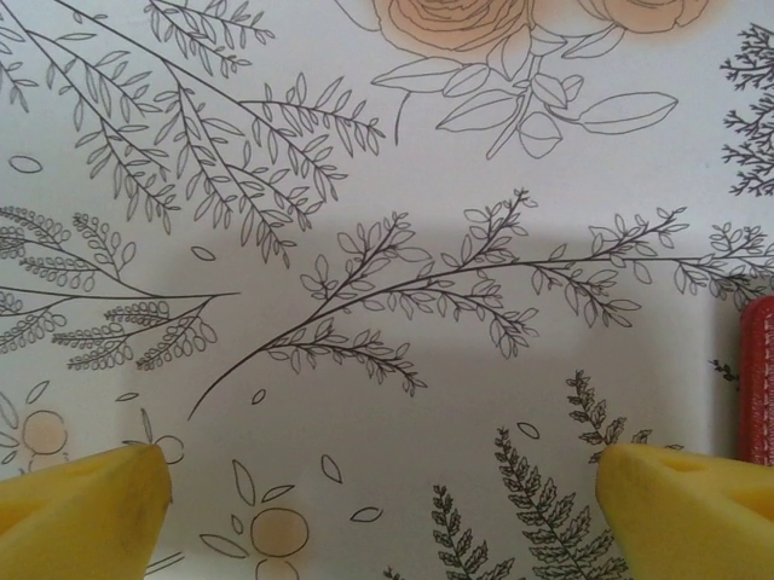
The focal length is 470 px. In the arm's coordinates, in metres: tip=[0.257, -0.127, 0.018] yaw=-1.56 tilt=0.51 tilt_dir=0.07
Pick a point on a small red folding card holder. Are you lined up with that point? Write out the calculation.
Small red folding card holder: at (756, 377)
Spot straight below the gripper: (401, 453)
Gap right in the image ≈ 0.068 m
Gap up in the image ≈ 0.016 m
Image right, in the arm's axes = (cos(yaw), sin(yaw)) = (cos(-1.56), sin(-1.56)) = (0.011, -1.000)
Image up, in the arm's axes = (-sin(yaw), cos(yaw)) = (1.000, 0.011)
Move = gap right · image right + gap up · image up = 0.068 · (0.011, -1.000) + 0.016 · (1.000, 0.011) = (0.017, -0.068) m
New position = tip + move = (0.257, -0.127) + (0.017, -0.068) = (0.274, -0.195) m
Distance to move = √(0.017² + (-0.068)²) = 0.070 m
Lined up (within 0.02 m)? 0.070 ≥ 0.02, so no
